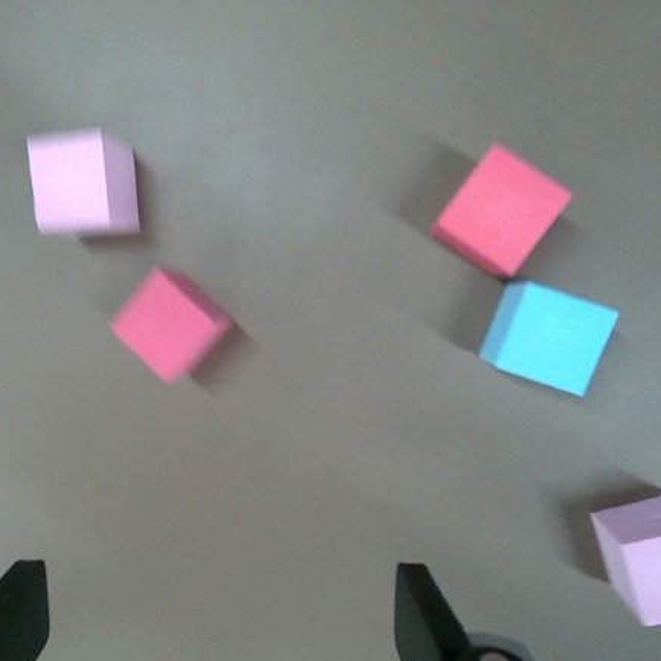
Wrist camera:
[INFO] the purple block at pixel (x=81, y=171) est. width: 0.079 meters
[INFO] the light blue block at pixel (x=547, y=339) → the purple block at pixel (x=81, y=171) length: 0.350 meters
